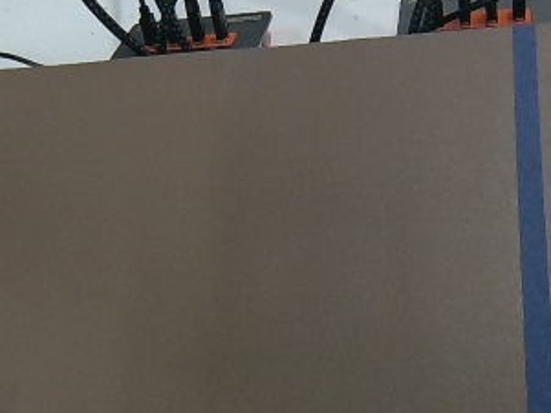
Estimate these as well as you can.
- farther from camera: the spot at (147,220) than the spot at (473,359)? Yes or no?
- Yes.
- Checking: how far is the spot at (271,338) from my camera right now? Give it in mm. A rough figure will do.
- From where the picture was taken, the spot at (271,338) is about 332 millimetres away.
- Give me the depth of the spot at (409,243). Give it in mm. A rough figure will do.
- In this image, the depth of the spot at (409,243) is roughly 341 millimetres.
- Is distance camera to the spot at (531,218) smaller than 660 millimetres? Yes or no?
- Yes.
- What distance is the spot at (259,348) from the camera at? Give it in mm. A rough figure will do.
- From the viewpoint of this photo, the spot at (259,348) is 332 millimetres away.
- Work out how far the spot at (399,236) is from the camera's viewpoint. Give it in mm. A rough figure will do.
- The spot at (399,236) sits 344 millimetres from the camera.
- How far from the spot at (399,236) is the spot at (147,220)? Give it in mm. A rough figure will do.
- A straight line from the spot at (147,220) to the spot at (399,236) would be 112 millimetres long.
